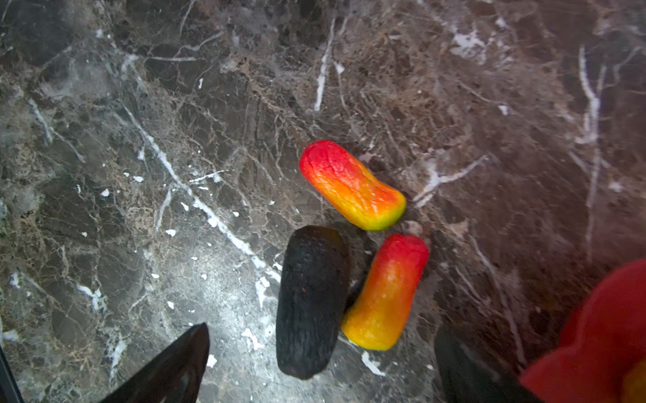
Tell me if the dark oval fruit at pixel [315, 280] would slide into a 0.71 inches opening without touching the sides. Yes or no? Answer: No
What distance separates the dark oval fruit at pixel [315, 280] from the camera? Answer: About 5.4 inches
